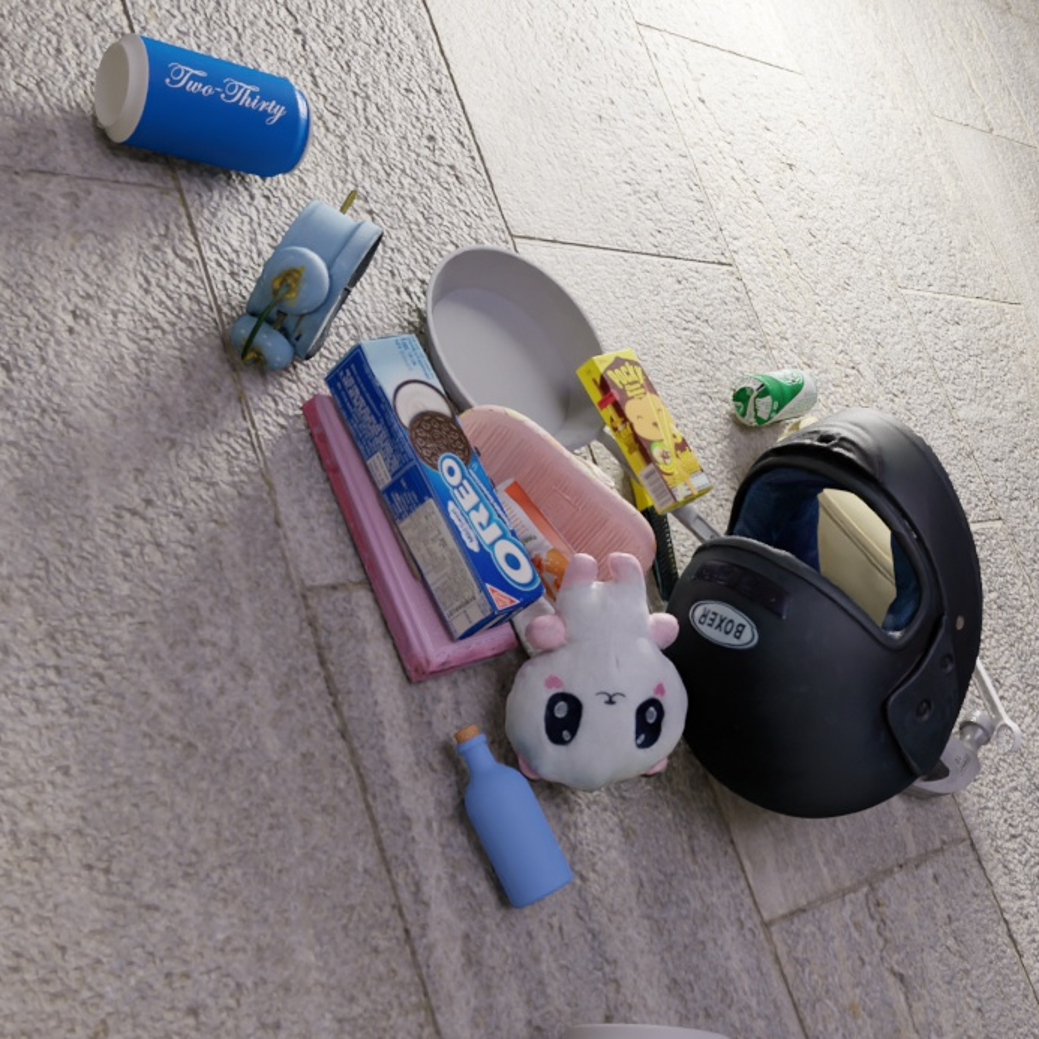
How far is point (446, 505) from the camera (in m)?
0.98
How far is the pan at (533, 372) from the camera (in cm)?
121.2
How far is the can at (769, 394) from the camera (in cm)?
143.3
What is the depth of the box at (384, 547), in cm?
104.3
